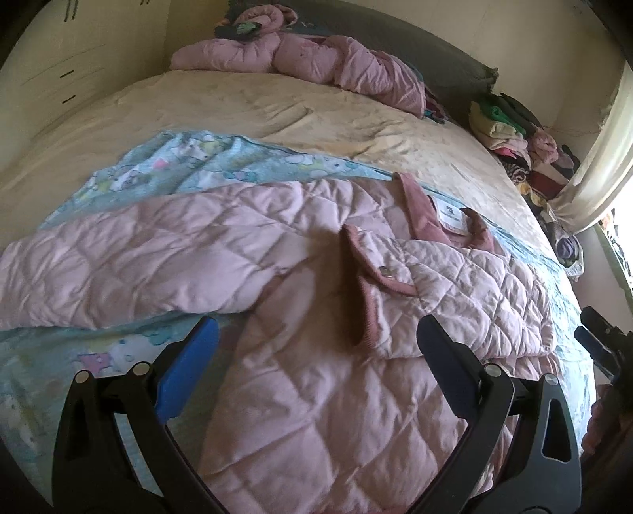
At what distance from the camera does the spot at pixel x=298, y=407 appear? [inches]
Roughly 6.1 inches.
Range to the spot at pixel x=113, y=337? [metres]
Roughly 0.165 metres.
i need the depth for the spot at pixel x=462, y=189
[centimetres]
Roughly 58.2 centimetres.
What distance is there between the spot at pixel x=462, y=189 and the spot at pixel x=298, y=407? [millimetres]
Roughly 669 millimetres.
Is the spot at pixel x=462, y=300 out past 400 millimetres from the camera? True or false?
False.
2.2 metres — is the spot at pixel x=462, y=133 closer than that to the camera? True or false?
True.
